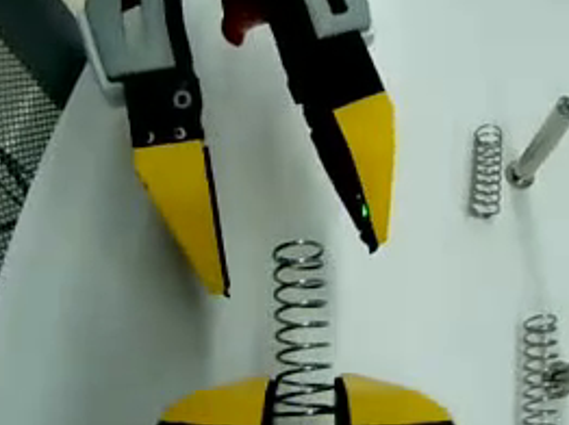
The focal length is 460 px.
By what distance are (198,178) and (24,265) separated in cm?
11.6

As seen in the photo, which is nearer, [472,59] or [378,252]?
[378,252]

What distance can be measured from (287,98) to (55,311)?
0.158 meters

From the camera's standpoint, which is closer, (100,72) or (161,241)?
(100,72)

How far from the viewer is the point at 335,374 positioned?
0.170 meters

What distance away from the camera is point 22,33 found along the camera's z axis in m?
0.219

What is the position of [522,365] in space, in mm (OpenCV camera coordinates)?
(101, 69, 172)

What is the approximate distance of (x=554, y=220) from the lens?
209 mm

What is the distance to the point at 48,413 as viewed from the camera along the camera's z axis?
0.154 meters

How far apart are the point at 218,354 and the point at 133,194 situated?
0.085m

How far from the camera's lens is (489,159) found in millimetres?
222

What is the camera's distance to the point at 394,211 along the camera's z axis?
0.685 ft

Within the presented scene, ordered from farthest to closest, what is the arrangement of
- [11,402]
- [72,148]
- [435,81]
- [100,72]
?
[435,81] > [72,148] > [11,402] > [100,72]

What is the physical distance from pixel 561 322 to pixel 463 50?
18.3cm

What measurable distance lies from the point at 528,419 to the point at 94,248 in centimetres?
20.2

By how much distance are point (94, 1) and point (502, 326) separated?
0.660 ft

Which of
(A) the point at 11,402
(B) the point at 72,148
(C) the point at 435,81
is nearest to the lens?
(A) the point at 11,402

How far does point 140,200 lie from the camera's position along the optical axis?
20.5cm

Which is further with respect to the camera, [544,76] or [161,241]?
[544,76]

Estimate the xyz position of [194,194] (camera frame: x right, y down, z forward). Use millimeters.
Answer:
(-25, -5, 128)

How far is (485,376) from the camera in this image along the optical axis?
17.0cm

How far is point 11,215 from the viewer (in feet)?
0.733

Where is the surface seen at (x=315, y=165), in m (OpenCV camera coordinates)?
(0.015, -0.022, 0.219)
